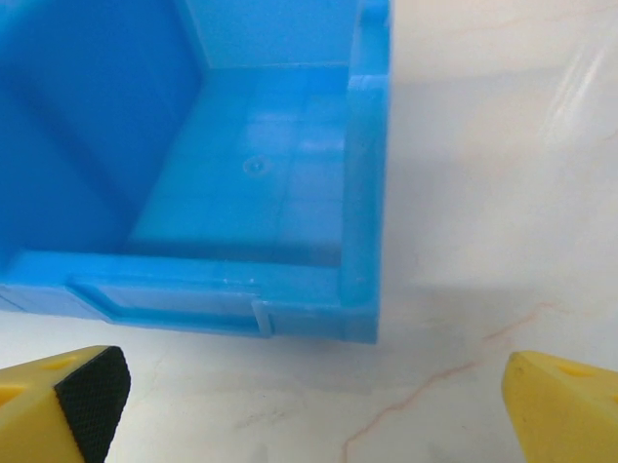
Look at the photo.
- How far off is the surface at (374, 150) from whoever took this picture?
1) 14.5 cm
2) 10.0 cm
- 2
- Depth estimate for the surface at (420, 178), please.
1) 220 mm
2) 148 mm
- 1
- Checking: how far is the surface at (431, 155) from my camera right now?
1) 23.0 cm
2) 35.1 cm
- 1
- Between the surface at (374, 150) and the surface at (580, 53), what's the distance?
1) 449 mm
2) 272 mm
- 2
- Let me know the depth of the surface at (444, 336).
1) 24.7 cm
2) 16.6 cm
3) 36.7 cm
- 2
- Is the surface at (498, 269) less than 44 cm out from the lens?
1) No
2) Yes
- 2
